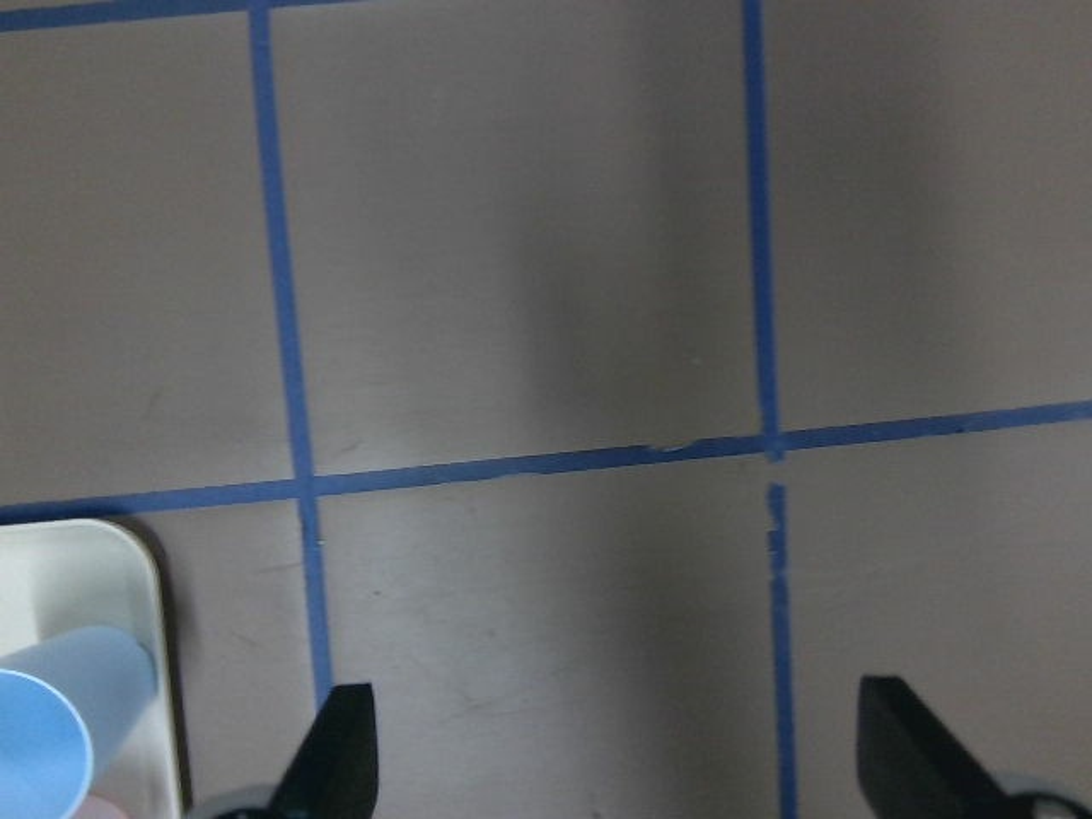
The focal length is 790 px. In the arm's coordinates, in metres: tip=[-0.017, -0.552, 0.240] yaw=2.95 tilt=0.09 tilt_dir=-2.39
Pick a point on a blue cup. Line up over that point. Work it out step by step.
Blue cup: at (77, 690)
Spot straight below the gripper: (552, 505)
Error right in the picture ≈ -0.208 m
Error up in the picture ≈ -0.064 m
Picture right, in the arm's axes = (cos(yaw), sin(yaw)) = (cos(2.95), sin(2.95)) = (-0.982, 0.190)
Picture up, in the arm's axes = (-sin(yaw), cos(yaw)) = (-0.190, -0.982)
Move = error right × picture right + error up × picture up = -0.208 × (-0.982, 0.190) + (-0.064) × (-0.190, -0.982) = (0.216, 0.023) m
New position = tip + move = (-0.017, -0.552) + (0.216, 0.023) = (0.199, -0.529) m
Length of the move = √(0.216² + 0.023²) = 0.217 m
Already lined up (within 0.02 m)? 0.217 ≥ 0.02, so no
